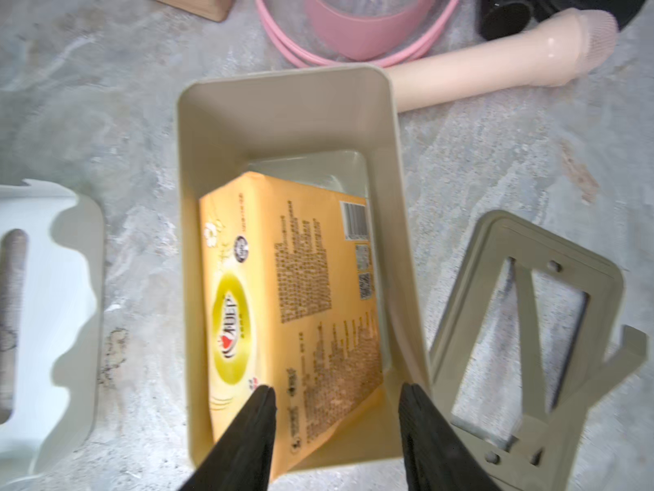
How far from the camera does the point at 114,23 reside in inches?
9.31

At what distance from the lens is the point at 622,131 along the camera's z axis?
23.7 cm

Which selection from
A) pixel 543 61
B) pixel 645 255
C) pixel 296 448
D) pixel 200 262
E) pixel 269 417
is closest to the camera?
pixel 269 417

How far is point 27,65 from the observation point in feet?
0.76

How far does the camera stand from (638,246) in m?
0.23

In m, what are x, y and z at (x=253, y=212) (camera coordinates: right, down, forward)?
(-0.034, -0.015, 0.129)

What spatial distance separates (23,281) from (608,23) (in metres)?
0.48

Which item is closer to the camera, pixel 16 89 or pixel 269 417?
pixel 269 417

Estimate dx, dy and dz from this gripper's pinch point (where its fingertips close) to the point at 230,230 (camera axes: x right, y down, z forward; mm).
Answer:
(-50, -57, 41)

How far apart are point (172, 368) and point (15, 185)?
184 millimetres

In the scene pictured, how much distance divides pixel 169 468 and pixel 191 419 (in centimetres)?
12.3

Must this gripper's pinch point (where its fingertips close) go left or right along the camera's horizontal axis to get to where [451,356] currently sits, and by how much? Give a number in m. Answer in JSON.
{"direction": "right", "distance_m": 0.096}

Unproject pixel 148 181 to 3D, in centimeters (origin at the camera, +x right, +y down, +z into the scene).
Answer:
(-14.5, -4.8, 22.6)

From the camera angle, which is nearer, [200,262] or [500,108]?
[200,262]

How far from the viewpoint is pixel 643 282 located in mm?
227

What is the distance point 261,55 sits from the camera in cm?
23.5

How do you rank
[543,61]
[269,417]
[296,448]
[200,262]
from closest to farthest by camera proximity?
[269,417], [296,448], [200,262], [543,61]

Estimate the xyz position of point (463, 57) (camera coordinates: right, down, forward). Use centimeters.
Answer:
(10.7, -13.7, 21.1)

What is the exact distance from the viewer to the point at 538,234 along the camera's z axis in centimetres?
22.2

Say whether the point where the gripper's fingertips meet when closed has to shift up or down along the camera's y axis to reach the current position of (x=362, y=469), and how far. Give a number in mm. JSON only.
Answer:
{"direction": "down", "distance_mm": 109}

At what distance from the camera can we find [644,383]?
0.22 m

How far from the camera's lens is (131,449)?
0.21m

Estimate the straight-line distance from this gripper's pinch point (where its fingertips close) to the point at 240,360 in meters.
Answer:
0.05

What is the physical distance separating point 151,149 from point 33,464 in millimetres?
226

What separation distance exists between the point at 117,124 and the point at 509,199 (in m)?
0.33

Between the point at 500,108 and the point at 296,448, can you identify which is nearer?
the point at 296,448

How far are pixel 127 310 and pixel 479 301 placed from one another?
0.909 feet
